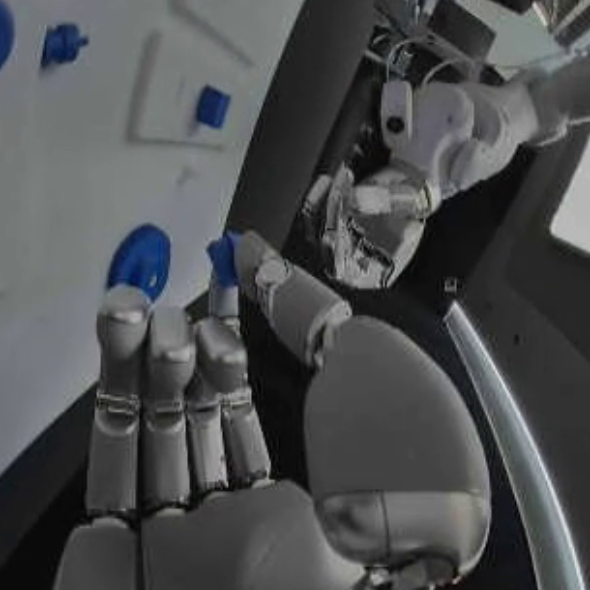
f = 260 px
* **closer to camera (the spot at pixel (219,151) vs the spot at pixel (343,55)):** The spot at pixel (219,151)
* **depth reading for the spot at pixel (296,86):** 32.9 cm
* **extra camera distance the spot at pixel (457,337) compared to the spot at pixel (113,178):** 310.1 cm
